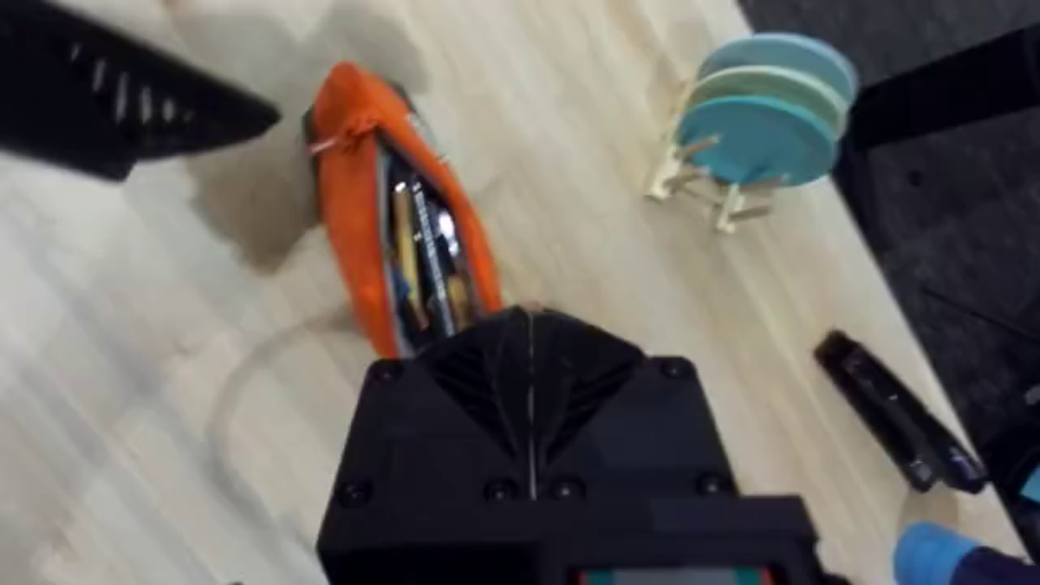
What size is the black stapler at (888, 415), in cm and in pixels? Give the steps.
True span ~ 17.4 cm
Edges: (819, 346), (964, 491)
Span in the image = sqrt((964 - 819)**2 + (491 - 346)**2) = 205 px
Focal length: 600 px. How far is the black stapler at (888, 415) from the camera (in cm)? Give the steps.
Depth = focal length * true span / span in the image = 600 * 17.4 / 205 = 50.9 cm
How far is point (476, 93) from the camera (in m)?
0.456
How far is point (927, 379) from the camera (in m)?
0.578
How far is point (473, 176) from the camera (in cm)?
45.5
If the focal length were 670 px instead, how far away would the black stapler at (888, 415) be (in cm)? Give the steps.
Depth = focal length * true span / span in the image = 670 * 17.4 / 205 = 56.9 cm
